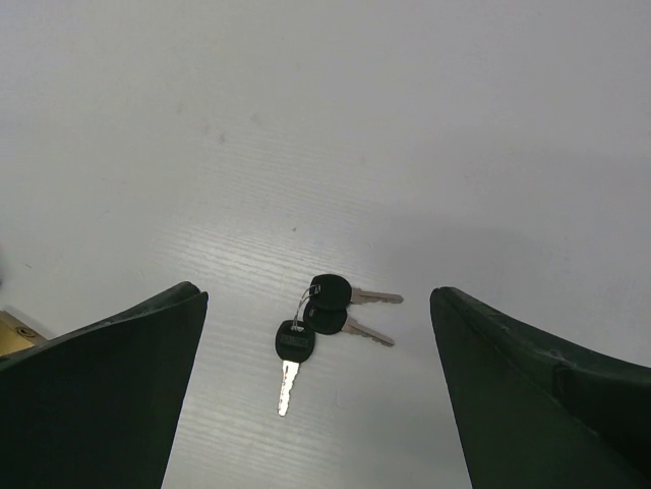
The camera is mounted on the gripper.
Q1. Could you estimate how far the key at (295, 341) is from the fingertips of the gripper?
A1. 131 millimetres, roughly.

